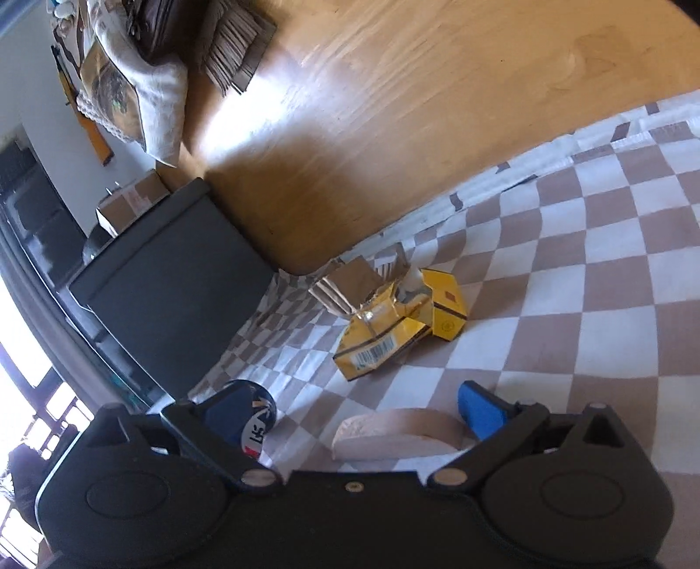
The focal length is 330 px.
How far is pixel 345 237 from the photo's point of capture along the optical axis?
1.655ft

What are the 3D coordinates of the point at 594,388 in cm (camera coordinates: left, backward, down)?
(-9.5, -10.2, 3.4)

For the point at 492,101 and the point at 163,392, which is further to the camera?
the point at 163,392

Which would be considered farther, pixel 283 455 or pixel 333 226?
pixel 333 226

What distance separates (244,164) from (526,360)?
53.5cm

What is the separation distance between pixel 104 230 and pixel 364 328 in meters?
0.974

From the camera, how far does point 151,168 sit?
831 millimetres

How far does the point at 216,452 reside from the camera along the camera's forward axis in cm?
6.3

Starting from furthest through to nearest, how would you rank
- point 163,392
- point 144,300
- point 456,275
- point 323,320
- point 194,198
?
point 163,392, point 194,198, point 144,300, point 323,320, point 456,275

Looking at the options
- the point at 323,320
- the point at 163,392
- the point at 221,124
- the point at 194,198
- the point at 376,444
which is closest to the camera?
the point at 376,444

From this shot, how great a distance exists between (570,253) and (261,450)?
0.903 feet

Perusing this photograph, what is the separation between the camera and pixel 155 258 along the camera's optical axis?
55.4 cm

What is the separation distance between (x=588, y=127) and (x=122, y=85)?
59.1cm

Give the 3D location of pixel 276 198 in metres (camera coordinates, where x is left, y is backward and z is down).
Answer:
(0.141, -0.531, -0.181)

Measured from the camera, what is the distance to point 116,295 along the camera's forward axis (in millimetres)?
502

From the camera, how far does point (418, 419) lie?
0.140m

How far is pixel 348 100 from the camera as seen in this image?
31.6 centimetres

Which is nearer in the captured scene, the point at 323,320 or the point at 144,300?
the point at 323,320

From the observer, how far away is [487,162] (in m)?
0.283

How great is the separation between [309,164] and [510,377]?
15.54 inches

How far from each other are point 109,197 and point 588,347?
102.9 cm

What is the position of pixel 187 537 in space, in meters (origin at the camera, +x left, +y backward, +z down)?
(0.027, -0.036, 0.037)

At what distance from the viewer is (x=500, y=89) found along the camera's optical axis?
0.724 ft
